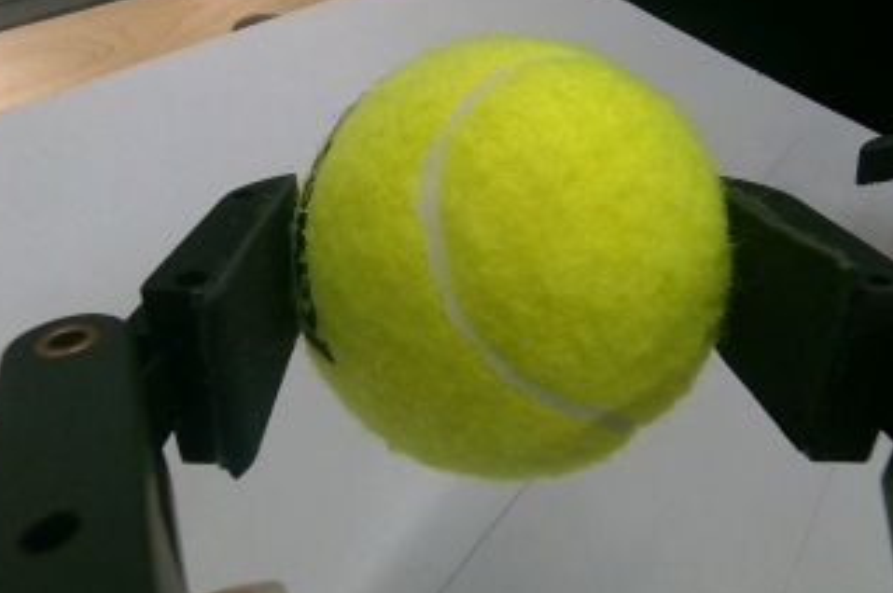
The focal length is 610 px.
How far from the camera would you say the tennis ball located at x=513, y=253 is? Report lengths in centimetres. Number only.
7.8
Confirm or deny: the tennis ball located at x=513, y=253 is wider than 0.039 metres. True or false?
True
